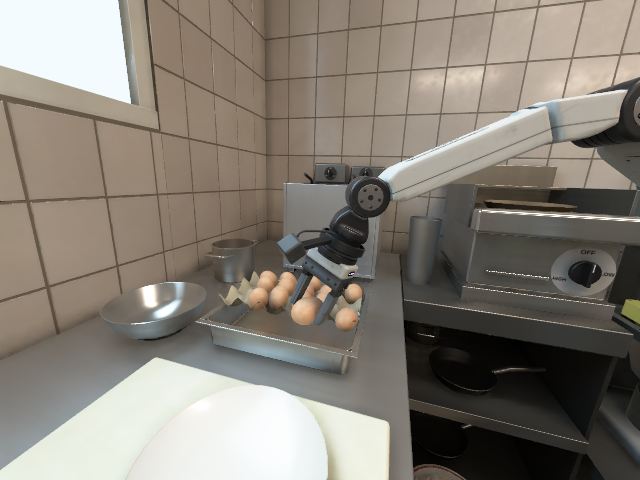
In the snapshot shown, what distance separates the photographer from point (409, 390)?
2.860ft

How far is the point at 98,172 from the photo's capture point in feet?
1.959

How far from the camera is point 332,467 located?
11.06 inches

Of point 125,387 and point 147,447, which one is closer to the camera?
point 147,447

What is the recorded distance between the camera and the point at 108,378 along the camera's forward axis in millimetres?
435

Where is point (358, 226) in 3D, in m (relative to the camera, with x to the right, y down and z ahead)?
(0.052, -0.018, 0.343)

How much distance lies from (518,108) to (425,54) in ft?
1.433

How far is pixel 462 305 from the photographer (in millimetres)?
746

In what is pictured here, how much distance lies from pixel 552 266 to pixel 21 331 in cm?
126.5

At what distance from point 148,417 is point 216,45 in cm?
112.4

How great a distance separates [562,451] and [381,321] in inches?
31.17

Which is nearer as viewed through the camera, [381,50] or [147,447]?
[147,447]

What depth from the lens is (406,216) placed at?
4.007 feet

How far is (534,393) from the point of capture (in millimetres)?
879

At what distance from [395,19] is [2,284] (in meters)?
1.482

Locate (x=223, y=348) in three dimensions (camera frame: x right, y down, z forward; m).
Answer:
(-0.199, 0.224, 0.521)

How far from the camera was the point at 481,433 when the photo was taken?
3.627 feet

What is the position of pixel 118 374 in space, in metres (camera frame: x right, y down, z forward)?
(-0.354, 0.236, 0.444)

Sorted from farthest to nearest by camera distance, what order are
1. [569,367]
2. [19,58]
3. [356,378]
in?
[569,367]
[19,58]
[356,378]

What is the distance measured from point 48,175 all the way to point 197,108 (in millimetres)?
495

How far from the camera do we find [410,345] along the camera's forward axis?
1.113 metres

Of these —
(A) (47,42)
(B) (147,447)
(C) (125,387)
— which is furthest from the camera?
(A) (47,42)

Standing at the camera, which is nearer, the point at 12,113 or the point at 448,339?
the point at 12,113
